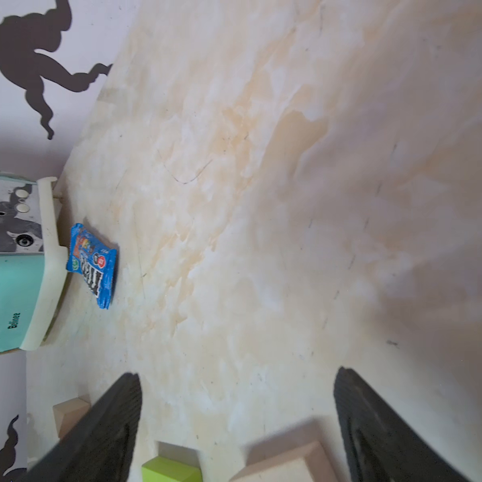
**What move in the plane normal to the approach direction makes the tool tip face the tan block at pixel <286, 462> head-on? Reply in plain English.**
23mm to the right and 60mm down, then it's aligned.

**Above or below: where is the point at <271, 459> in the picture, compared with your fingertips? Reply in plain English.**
In the picture, the point at <271, 459> is below the fingertips.

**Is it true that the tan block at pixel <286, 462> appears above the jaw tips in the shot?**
No.

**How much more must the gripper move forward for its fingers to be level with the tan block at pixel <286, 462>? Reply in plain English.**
Approx. 6mm.

